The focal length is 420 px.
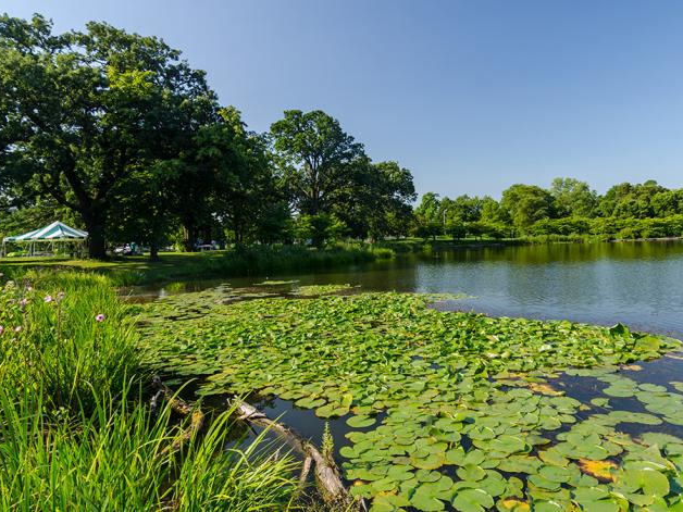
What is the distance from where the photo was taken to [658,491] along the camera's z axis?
2650mm

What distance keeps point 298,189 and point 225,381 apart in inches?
1489

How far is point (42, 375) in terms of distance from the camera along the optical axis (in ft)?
11.6

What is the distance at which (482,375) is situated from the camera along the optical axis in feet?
17.2

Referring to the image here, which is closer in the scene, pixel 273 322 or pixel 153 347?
pixel 153 347

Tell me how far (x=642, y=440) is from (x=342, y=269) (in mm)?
22236

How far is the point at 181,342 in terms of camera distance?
7.64m

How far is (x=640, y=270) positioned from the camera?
59.9 feet

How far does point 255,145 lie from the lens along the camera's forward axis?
26848 millimetres

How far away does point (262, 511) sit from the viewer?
2.60 metres

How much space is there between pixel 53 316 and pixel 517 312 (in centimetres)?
935

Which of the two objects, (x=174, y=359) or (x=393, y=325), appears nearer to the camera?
(x=174, y=359)

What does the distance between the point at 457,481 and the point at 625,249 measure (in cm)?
4219

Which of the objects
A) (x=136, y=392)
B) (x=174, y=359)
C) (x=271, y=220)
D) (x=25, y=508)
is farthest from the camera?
(x=271, y=220)

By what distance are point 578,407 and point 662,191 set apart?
8273 cm

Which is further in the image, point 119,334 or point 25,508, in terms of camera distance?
point 119,334

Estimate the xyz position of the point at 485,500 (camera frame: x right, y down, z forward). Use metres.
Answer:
(0.97, 1.65, 2.75)

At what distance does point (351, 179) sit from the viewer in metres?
43.0

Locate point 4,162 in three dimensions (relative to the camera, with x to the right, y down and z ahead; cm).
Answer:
(-1468, -410, 1959)

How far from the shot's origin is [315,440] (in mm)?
3996

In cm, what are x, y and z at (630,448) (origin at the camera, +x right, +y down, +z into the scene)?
(238, 159, 328)

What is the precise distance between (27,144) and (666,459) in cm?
2416

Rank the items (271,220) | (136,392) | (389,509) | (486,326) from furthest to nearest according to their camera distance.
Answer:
(271,220), (486,326), (136,392), (389,509)
